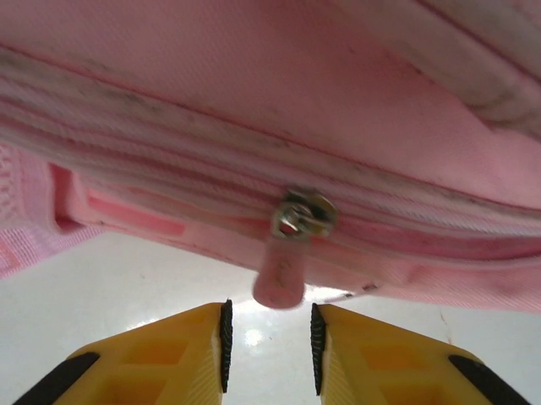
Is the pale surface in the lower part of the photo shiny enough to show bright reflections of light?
Yes, bright glare spots are visible on the pale surface.
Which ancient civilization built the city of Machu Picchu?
Machu Picchu was built by the Inca civilization.
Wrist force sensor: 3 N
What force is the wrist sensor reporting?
The wrist sensor is reporting a force of 3 N.
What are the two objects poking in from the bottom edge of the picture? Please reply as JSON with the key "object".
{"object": "gripper fingers"}
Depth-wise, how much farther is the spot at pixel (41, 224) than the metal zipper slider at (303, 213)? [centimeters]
2.3 cm farther.
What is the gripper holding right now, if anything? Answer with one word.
Nothing
